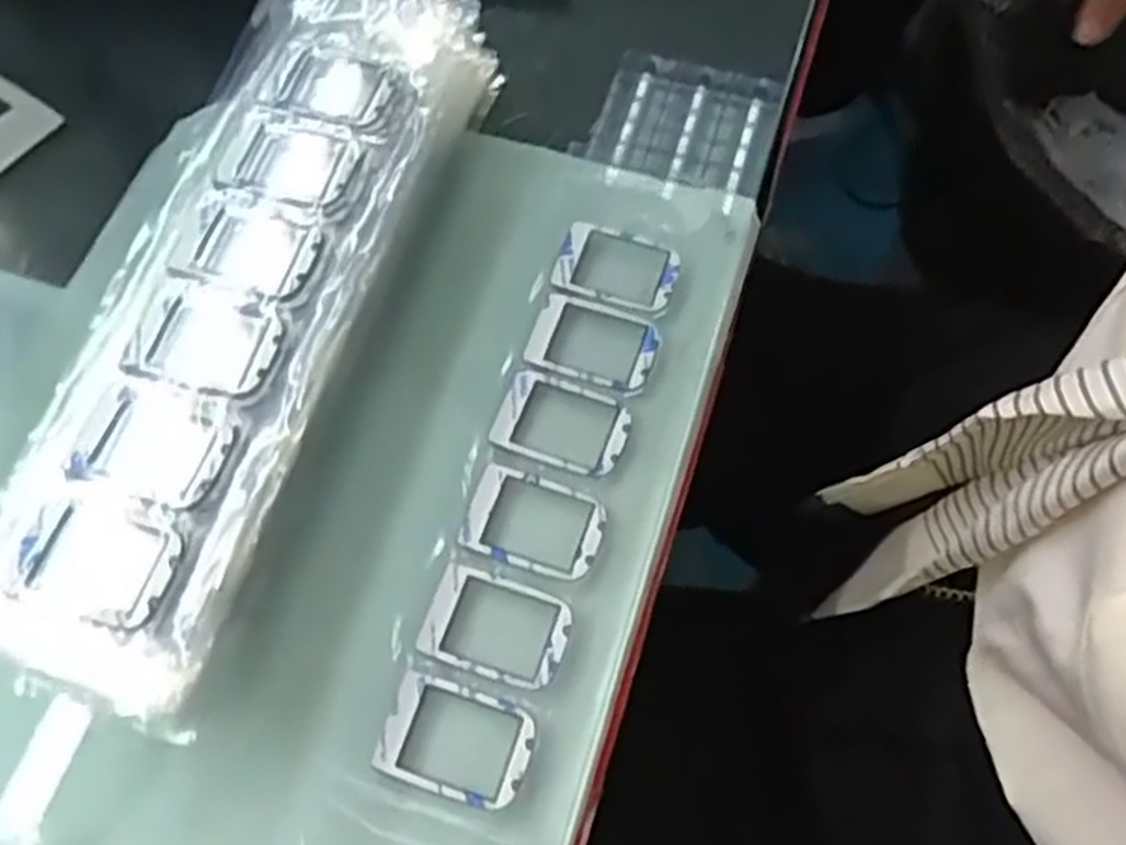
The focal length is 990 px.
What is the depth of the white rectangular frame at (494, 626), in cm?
35.8
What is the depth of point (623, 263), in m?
0.424
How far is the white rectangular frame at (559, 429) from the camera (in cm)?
39.4
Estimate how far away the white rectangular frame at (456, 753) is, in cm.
34.1
